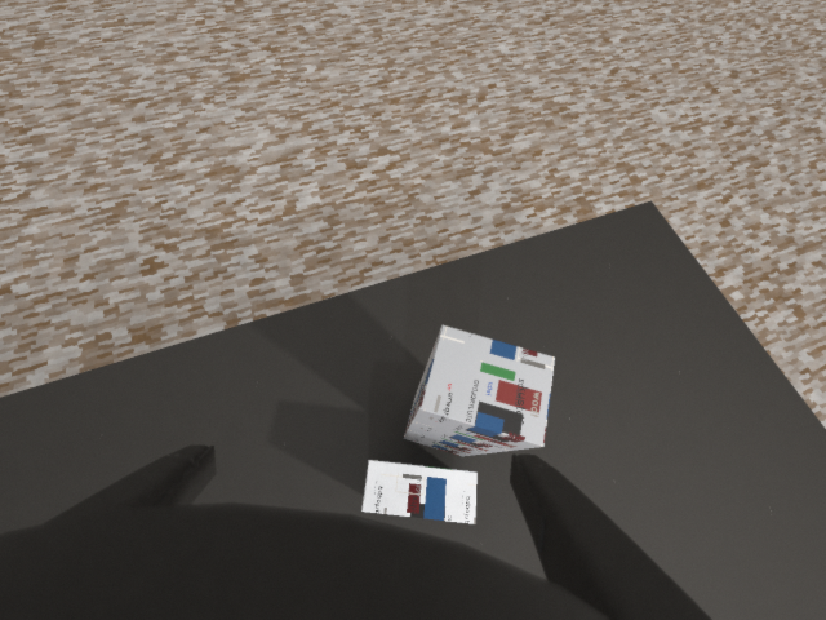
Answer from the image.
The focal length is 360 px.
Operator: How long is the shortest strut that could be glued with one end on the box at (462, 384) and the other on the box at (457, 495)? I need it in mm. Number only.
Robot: 16
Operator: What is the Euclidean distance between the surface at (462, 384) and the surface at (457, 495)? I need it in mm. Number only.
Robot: 129
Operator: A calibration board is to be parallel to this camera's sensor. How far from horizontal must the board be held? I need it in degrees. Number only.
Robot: 24
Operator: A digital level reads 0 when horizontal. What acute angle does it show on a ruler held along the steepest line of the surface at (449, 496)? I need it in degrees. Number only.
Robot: 0
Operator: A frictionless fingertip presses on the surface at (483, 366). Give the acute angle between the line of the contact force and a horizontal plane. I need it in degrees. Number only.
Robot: 90
